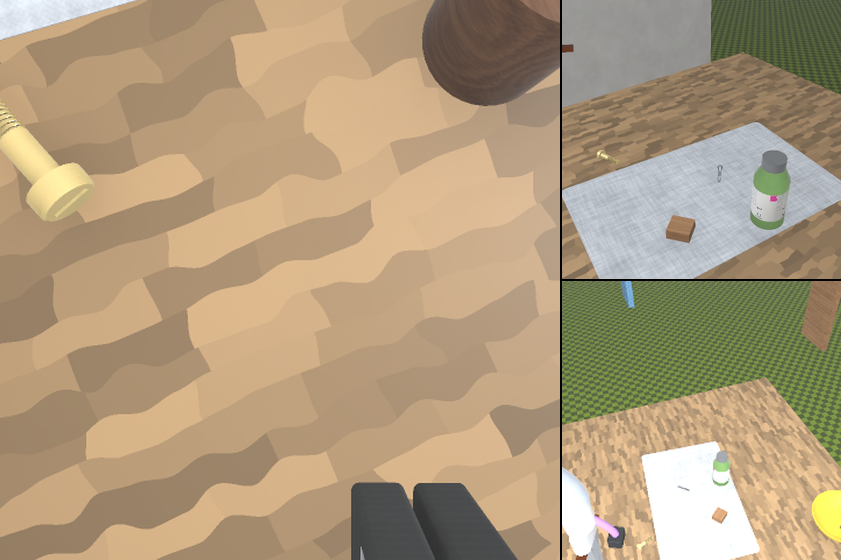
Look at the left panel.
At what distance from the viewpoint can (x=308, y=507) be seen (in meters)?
0.135

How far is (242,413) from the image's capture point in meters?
0.135

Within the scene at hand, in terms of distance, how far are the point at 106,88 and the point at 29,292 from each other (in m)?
0.056

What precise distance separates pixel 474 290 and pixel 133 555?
0.113 metres

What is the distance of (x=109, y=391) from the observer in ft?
0.444

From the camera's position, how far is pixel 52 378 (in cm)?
13.5

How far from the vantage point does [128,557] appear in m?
0.136

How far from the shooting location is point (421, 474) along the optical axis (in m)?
0.135

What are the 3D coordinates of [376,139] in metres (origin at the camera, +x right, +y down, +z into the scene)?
(0.025, -0.037, 0.133)

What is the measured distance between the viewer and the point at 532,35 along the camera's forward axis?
95 mm

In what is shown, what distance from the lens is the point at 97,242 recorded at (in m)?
0.134

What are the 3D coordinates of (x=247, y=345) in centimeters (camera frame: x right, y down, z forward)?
(-0.8, 1.7, 13.5)

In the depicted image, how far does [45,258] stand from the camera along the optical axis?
5.30 inches

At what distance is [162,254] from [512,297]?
9.2 cm

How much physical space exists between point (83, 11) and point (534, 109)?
0.392 feet

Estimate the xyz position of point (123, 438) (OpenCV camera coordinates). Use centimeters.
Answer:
(-4.1, 4.2, 13.5)
